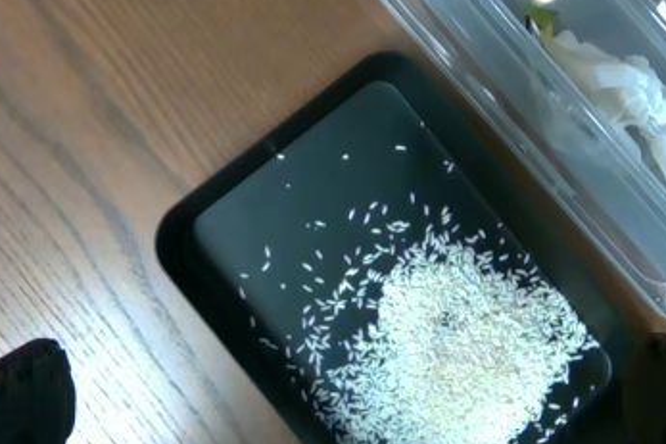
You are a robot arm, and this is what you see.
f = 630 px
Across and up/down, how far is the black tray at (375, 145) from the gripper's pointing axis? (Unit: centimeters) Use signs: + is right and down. [1.9, 10.2]
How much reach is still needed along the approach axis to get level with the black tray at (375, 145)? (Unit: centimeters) 29.0
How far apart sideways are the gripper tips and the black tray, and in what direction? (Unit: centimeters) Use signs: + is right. 1.9
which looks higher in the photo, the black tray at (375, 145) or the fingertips the black tray at (375, 145)
